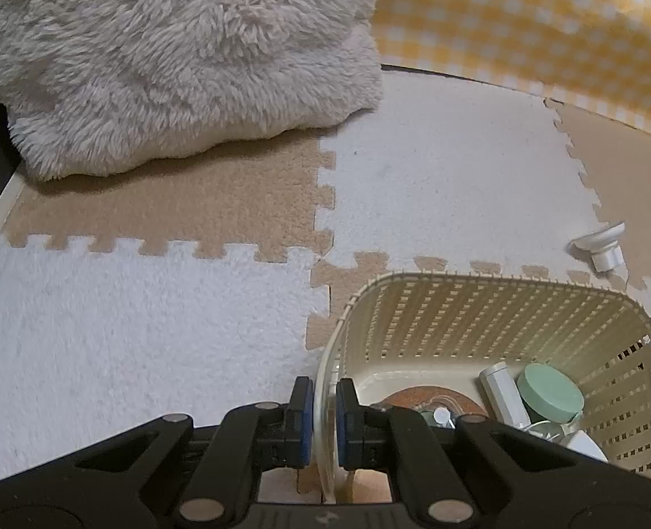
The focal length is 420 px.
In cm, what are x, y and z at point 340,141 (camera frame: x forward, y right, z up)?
(39.0, 1.4, 11.7)

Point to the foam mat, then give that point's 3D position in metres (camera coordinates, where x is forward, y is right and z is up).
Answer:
[129, 329], at (0.268, -0.136, -0.044)

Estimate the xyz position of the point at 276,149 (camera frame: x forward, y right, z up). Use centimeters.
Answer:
(37.7, -4.4, 10.6)

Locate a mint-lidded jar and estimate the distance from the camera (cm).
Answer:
(550, 392), 23.0 cm

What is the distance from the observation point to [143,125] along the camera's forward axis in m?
0.30

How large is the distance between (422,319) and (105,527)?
0.19 meters

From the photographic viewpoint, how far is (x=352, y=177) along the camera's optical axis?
0.36 meters

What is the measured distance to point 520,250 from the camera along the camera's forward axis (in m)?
0.33

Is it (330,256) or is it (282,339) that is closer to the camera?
(282,339)

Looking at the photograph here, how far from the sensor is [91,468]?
69 mm

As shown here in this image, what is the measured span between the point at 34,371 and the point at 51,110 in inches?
8.06

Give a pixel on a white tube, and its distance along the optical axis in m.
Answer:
(499, 385), 0.243 m

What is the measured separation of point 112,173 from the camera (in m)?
0.33

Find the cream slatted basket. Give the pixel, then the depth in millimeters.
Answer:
(496, 295), 205 millimeters

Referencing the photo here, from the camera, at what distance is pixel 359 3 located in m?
0.32

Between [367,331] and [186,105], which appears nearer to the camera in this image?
[367,331]

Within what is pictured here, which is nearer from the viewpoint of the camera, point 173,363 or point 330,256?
point 173,363

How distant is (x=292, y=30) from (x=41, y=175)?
24.7 centimetres

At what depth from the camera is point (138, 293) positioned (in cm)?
28.5

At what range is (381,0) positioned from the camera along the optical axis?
0.40 meters

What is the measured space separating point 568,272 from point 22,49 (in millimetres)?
478
